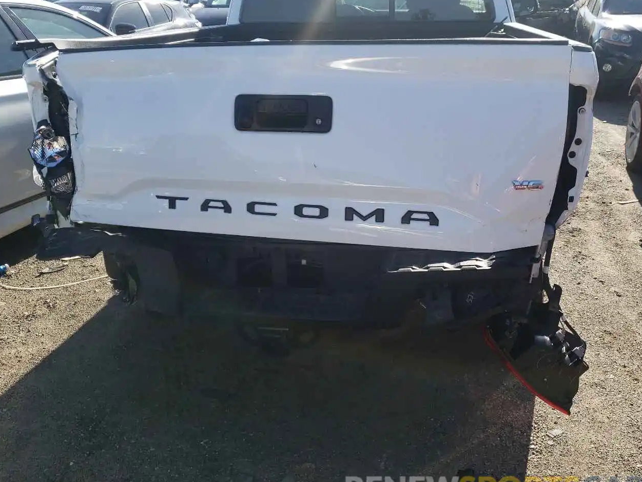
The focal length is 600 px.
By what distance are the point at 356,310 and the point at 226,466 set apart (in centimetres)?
86

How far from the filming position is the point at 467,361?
315 cm

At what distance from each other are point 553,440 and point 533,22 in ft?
41.9

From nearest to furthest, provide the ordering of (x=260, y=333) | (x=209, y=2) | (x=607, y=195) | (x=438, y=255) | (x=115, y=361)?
(x=438, y=255)
(x=260, y=333)
(x=115, y=361)
(x=607, y=195)
(x=209, y=2)

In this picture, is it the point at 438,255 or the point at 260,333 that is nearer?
the point at 438,255

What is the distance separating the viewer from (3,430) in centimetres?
282

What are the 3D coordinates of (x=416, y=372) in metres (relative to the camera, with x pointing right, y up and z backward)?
(0.50, -0.68, -3.08)

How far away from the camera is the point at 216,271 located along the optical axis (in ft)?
8.79

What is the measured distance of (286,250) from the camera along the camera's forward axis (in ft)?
8.19

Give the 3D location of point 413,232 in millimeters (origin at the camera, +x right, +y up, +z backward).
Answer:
(360, 32, -2290)

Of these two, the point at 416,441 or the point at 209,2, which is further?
the point at 209,2

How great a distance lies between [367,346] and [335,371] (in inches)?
10.4

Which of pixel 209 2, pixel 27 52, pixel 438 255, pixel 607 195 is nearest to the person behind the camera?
pixel 438 255

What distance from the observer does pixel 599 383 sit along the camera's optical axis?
2.94m

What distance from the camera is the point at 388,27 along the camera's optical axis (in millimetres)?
3828

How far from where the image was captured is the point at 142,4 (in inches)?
343

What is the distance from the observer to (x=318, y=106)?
2270mm

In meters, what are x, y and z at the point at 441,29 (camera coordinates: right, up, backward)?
(0.79, 1.38, -3.80)

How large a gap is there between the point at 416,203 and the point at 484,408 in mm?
1154

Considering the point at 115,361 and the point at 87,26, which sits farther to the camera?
the point at 87,26

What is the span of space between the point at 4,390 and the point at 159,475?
1094mm

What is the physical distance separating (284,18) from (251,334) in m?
2.24

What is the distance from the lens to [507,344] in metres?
2.51
